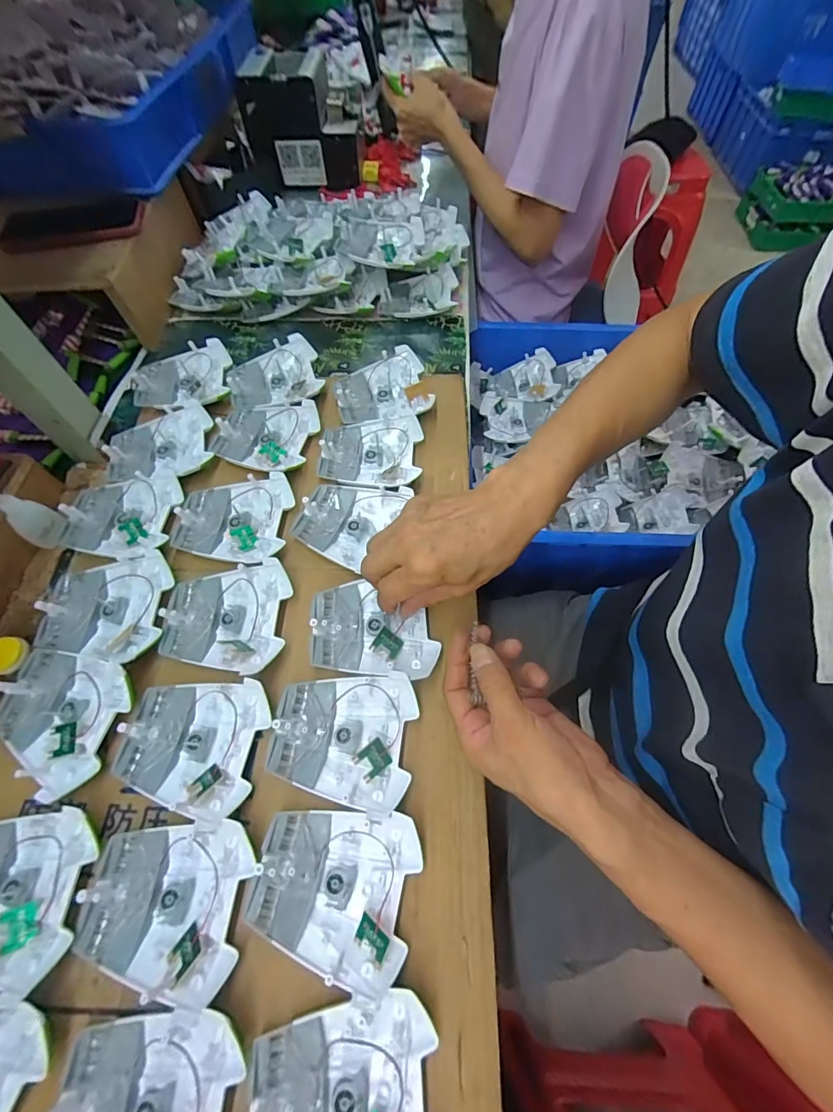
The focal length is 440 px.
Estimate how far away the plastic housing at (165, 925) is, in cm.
29.4
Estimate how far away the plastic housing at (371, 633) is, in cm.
38.0
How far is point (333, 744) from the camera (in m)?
0.332
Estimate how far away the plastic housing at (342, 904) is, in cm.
29.7
